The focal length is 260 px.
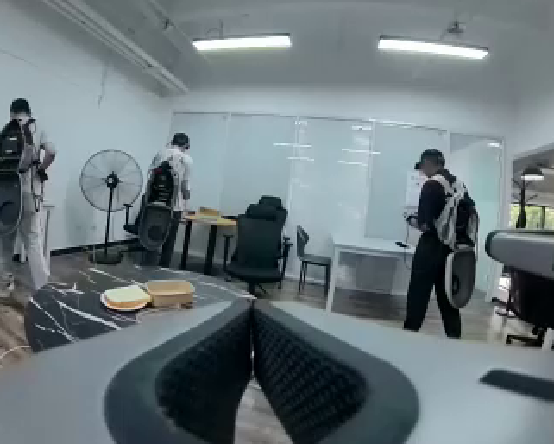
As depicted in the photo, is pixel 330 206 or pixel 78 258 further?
pixel 330 206

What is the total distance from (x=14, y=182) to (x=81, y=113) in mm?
1680

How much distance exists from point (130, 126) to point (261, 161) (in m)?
2.064

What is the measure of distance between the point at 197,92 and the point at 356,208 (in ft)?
10.158

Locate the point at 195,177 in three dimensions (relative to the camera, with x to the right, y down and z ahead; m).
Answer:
(-1.254, -0.680, 3.843)

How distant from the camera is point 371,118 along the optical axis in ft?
11.333

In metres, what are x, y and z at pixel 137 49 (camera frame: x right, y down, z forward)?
(-1.683, -2.071, 2.435)

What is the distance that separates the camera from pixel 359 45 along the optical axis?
10.974ft

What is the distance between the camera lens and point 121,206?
2.990m

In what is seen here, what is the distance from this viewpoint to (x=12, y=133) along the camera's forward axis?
1239 mm

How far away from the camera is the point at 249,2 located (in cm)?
248.9

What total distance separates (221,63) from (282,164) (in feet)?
6.684

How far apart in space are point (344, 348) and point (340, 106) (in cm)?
393.4

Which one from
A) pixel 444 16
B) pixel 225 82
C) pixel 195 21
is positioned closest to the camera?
pixel 444 16

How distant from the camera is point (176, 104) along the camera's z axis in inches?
152.00

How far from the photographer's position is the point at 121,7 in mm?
2286

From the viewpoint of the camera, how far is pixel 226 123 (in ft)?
12.314

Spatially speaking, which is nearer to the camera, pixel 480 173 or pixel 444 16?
pixel 444 16

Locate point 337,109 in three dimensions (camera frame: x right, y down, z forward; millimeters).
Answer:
(906, -1599, 3519)

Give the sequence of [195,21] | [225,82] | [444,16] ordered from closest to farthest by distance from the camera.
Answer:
1. [444,16]
2. [195,21]
3. [225,82]

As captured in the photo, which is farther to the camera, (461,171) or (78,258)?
(461,171)

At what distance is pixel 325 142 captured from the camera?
11.716 feet

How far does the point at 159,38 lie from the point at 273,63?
185.8 cm
